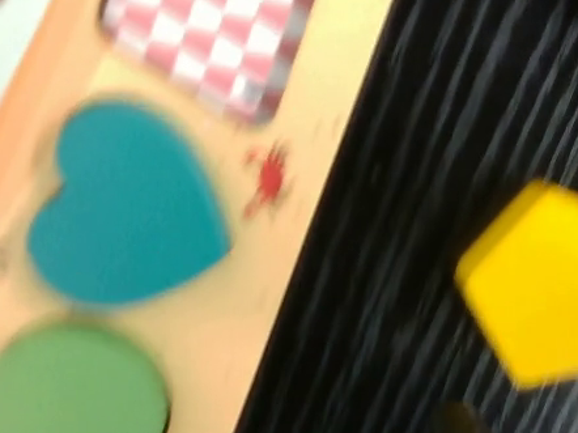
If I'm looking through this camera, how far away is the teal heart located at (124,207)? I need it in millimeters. ~143 mm
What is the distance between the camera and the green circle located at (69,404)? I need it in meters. ~0.153 m
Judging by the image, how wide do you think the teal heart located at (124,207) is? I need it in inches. ~1.4 in
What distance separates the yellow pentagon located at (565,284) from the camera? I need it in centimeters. ~14.2 cm
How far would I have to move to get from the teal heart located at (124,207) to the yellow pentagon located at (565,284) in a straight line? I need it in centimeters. ~8.0 cm
